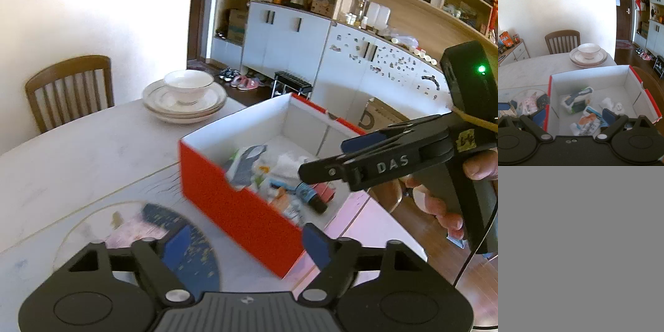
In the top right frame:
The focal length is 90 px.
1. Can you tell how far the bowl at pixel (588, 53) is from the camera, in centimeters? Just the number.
43.4
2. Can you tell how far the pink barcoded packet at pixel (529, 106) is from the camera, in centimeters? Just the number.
29.5
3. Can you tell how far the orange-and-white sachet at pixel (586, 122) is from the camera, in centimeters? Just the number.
26.6
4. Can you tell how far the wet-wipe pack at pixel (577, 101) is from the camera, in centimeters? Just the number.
28.6
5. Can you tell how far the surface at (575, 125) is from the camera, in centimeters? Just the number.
25.1
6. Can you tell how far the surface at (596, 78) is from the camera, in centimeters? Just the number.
33.2
